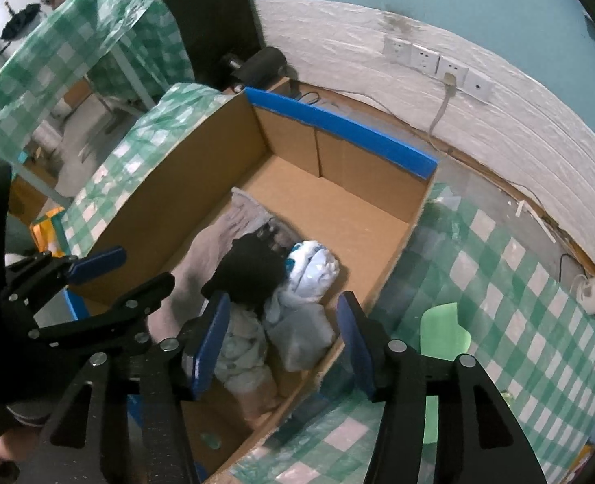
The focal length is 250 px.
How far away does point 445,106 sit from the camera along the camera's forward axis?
23.11 inches

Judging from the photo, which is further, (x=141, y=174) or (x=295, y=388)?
(x=141, y=174)

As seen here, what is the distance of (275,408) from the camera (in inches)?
7.94

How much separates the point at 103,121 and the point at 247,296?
5.606ft

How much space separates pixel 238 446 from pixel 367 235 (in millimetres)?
260

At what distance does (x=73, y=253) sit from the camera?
1.028 ft

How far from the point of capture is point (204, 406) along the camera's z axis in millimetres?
210

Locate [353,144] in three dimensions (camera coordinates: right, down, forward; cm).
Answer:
(5.3, -8.9, 21.6)

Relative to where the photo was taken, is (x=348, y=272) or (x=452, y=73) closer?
(x=348, y=272)

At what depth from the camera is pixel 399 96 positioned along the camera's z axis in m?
0.67

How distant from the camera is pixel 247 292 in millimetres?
197

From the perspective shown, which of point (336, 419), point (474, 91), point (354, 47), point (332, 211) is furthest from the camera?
point (354, 47)

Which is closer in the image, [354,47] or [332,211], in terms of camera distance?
[332,211]

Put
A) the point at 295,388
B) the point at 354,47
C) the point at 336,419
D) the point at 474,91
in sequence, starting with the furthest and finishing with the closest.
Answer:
1. the point at 354,47
2. the point at 474,91
3. the point at 295,388
4. the point at 336,419

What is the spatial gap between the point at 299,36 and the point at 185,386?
978 millimetres

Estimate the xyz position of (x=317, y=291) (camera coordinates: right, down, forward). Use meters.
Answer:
(0.018, 0.043, 0.217)

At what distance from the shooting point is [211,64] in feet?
2.21

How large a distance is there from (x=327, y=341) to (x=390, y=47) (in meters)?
0.77

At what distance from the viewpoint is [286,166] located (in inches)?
12.71

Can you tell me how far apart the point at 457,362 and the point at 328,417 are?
176 millimetres

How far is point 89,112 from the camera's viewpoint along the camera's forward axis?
1272mm

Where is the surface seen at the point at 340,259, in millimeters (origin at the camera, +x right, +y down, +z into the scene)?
(45, 18, 265)

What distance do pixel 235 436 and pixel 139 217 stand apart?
0.25 meters
